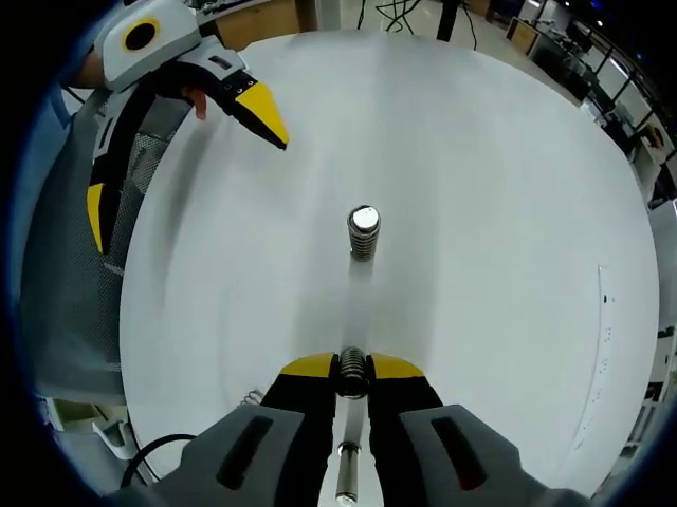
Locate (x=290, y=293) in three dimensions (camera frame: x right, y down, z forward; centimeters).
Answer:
(-3.9, 2.4, 14.9)

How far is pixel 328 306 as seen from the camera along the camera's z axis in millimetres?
146

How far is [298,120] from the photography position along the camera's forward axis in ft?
0.618

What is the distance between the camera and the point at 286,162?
0.175 m

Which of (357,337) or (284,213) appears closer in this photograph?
(357,337)

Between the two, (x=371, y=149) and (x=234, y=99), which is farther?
(x=371, y=149)

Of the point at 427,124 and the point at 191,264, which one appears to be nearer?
the point at 191,264

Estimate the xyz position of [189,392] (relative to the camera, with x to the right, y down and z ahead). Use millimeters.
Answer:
(-135, 114, 130)

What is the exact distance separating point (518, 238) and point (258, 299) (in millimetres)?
217

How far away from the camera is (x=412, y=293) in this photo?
147 millimetres

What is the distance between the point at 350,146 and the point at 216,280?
0.515 ft

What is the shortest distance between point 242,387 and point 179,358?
0.067 metres

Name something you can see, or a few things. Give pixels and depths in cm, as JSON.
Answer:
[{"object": "held pin", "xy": [351, 372], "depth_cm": 9.6}]

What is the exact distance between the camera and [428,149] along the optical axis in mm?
175

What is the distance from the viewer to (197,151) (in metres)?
0.188

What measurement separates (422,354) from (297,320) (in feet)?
0.288

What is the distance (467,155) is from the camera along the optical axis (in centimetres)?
17.4

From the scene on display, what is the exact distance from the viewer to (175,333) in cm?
14.3
